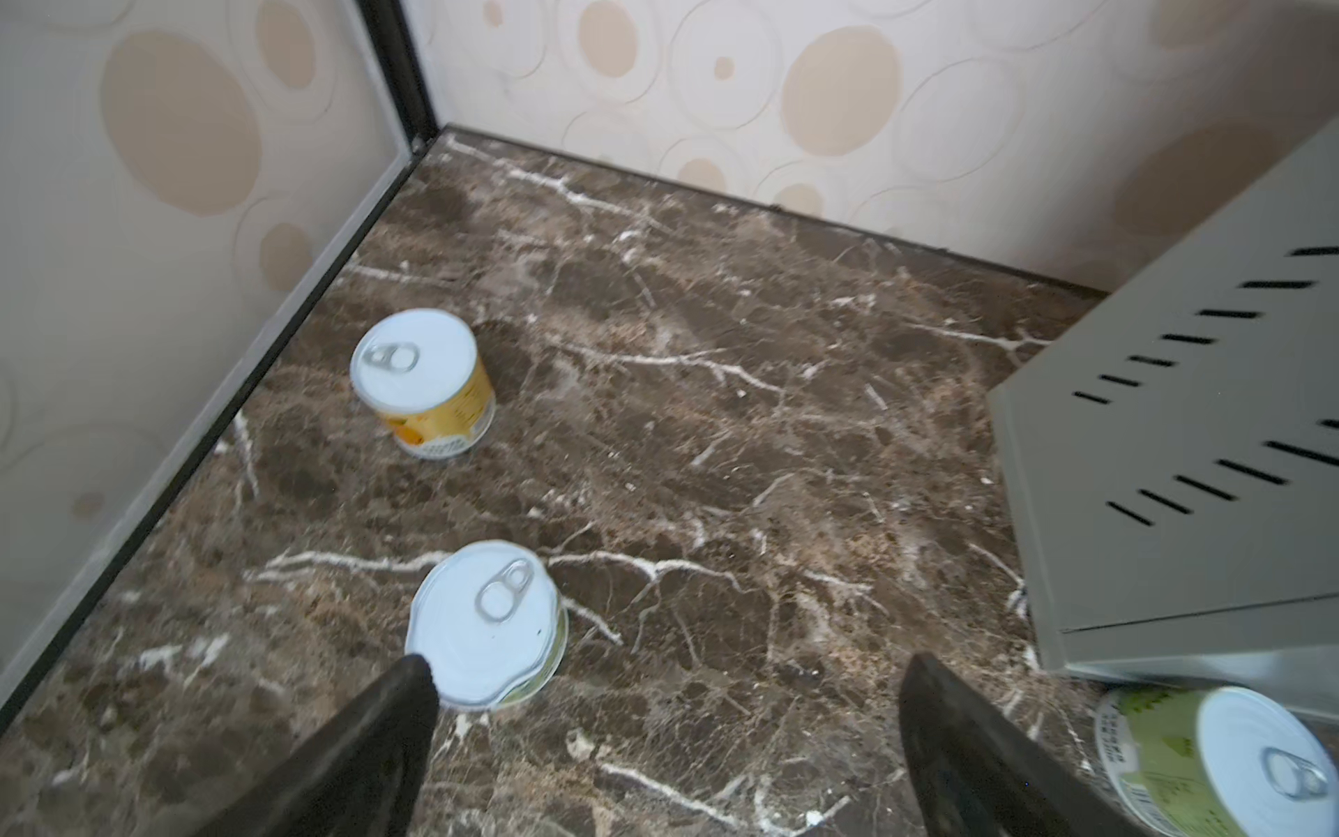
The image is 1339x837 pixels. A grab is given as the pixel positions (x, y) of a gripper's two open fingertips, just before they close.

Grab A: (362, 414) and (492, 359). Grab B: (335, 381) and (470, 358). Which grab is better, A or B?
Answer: A

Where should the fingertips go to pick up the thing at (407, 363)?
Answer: [[364, 419], [489, 355]]

